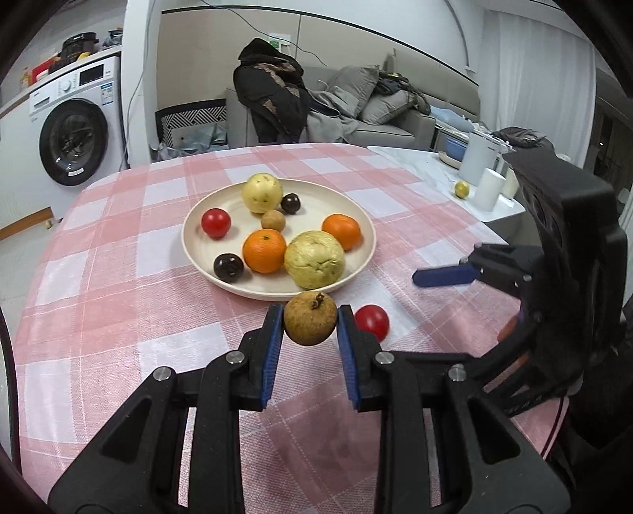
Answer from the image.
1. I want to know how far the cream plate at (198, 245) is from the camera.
22.4cm
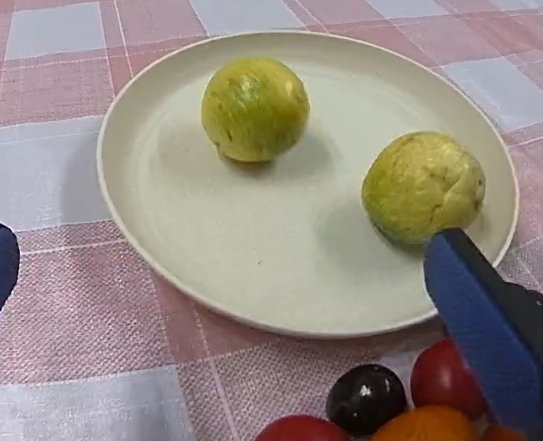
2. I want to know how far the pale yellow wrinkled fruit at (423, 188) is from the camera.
18.8cm
